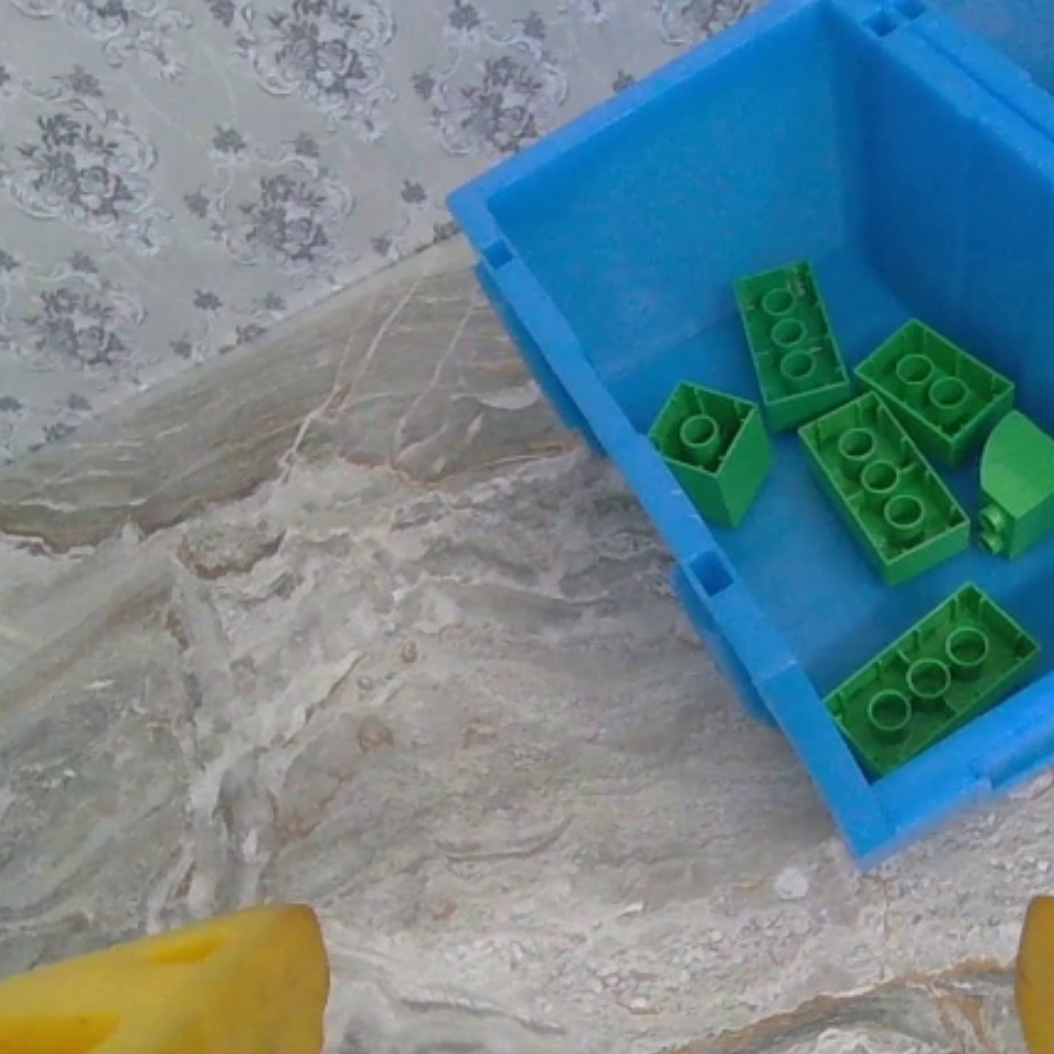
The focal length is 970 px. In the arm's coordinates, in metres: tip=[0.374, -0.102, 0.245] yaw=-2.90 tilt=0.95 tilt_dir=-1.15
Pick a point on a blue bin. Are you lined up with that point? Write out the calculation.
Blue bin: pixel (895, 141)
Where the gripper would land if it went straight down: (849, 1052)
Error right in the image ≈ 0.048 m
Error up in the image ≈ 0.279 m
Image right, in the arm's axes = (cos(yaw), sin(yaw)) = (cos(-2.90), sin(-2.90)) = (-0.971, -0.239)
Image up, in the arm's axes = (-sin(yaw), cos(yaw)) = (0.239, -0.971)
Move = error right × image right + error up × image up = 0.048 × (-0.971, -0.239) + 0.279 × (0.239, -0.971) = (0.020, -0.282) m
New position = tip + move = (0.374, -0.102) + (0.020, -0.282) = (0.394, -0.384) m
Distance to move = √(0.020² + (-0.282)²) = 0.283 m
Lined up (within 0.02 m)? 0.283 ≥ 0.02, so no
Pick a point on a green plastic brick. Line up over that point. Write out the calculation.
Green plastic brick: pixel (882, 486)
Where the gripper would land if it went straight down: (849, 1052)
Error right in the image ≈ 0.030 m
Error up in the image ≈ 0.184 m
Image right, in the arm's axes = (cos(yaw), sin(yaw)) = (cos(-2.90), sin(-2.90)) = (-0.971, -0.239)
Image up, in the arm's axes = (-sin(yaw), cos(yaw)) = (0.239, -0.971)
Move = error right × image right + error up × image up = 0.030 × (-0.971, -0.239) + 0.184 × (0.239, -0.971) = (0.015, -0.186) m
New position = tip + move = (0.374, -0.102) + (0.015, -0.186) = (0.389, -0.288) m
Distance to move = √(0.015² + (-0.186)²) = 0.187 m
Lined up before the move (within 0.02 m)? 0.187 ≥ 0.02, so no
